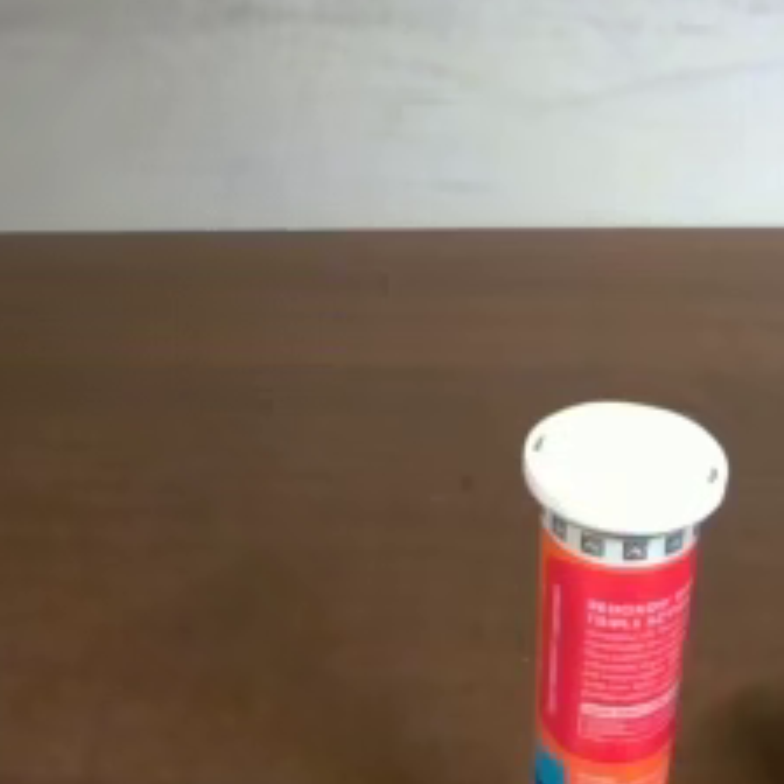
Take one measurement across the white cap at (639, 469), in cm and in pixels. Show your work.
Physical size ≈ 3.2 cm
Edge pixels: (526, 469), (726, 469)
Size in pixels = 726 - 526 = 200 px
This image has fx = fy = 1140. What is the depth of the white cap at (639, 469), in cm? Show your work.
Depth = focal length · physical size / size in pixels = 1140 · 3.2 / 200 = 18.2 cm
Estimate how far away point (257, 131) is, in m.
0.616
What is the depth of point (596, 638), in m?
0.188
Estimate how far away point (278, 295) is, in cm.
57.6
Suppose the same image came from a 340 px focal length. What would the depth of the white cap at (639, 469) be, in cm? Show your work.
Depth = focal length · physical size / size in pixels = 340 · 3.2 / 200 = 5.4 cm
